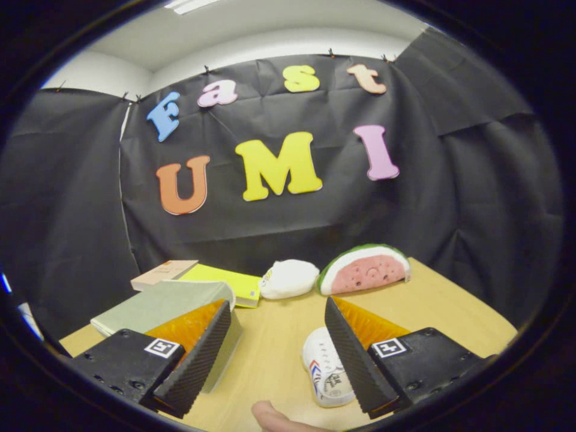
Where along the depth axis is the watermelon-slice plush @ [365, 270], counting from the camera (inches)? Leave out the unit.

18.8

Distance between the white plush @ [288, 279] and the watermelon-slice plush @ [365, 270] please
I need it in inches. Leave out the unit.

8.3

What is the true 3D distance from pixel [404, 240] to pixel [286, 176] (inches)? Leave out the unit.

24.9

